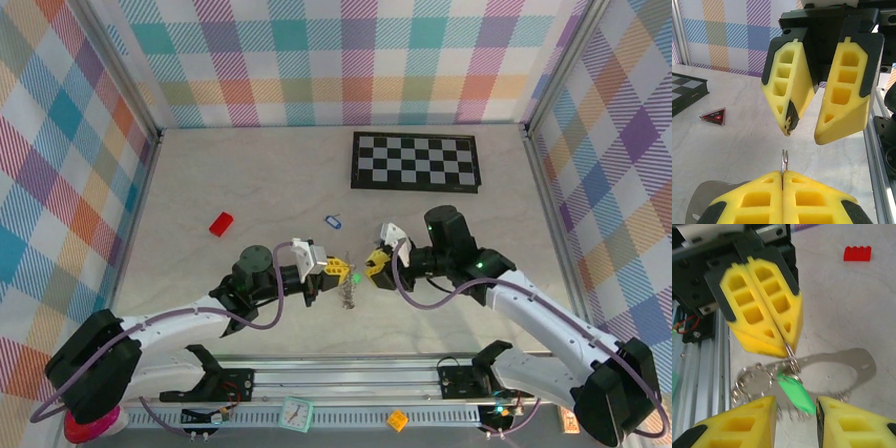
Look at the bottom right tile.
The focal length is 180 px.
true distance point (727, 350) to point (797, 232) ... 46.1 cm
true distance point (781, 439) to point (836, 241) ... 52.0 cm
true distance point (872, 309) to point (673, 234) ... 33.3 cm
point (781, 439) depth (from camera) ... 25.4 cm
